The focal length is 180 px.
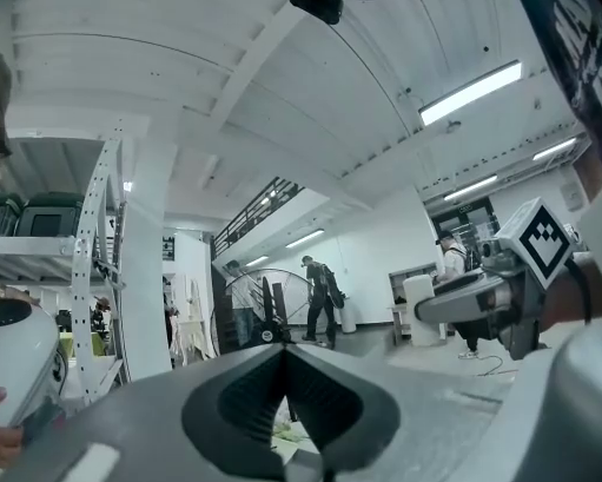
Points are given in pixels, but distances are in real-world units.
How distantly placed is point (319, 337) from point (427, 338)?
331.0 centimetres

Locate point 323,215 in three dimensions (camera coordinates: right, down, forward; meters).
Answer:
(0.477, -0.551, 3.759)

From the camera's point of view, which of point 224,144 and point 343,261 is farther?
point 343,261

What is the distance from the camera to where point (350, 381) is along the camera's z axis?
6.0cm

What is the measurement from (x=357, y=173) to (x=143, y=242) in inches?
102.50

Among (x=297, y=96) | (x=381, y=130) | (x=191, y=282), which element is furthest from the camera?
(x=191, y=282)

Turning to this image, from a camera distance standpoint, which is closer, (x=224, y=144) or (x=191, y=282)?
(x=224, y=144)

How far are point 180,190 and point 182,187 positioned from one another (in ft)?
0.315

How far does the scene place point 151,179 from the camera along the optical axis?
2.682 feet

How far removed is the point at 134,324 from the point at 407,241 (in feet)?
12.075

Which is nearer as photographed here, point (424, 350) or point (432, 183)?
point (424, 350)

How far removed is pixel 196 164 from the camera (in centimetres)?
467.8

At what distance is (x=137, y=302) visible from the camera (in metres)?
0.594

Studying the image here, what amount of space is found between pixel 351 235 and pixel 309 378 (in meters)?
3.788

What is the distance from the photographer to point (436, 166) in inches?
103.77

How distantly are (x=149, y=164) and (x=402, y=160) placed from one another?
2.683m

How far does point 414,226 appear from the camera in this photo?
2.985 m

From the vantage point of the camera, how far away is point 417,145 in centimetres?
191.2

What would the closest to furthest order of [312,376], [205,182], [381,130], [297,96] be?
1. [312,376]
2. [297,96]
3. [381,130]
4. [205,182]

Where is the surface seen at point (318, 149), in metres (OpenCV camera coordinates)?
(0.224, -1.102, 2.026)

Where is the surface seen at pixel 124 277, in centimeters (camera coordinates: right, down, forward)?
(-81.7, 15.5, 58.0)

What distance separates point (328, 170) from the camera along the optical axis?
96.04 inches

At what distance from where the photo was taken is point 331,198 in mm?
2736
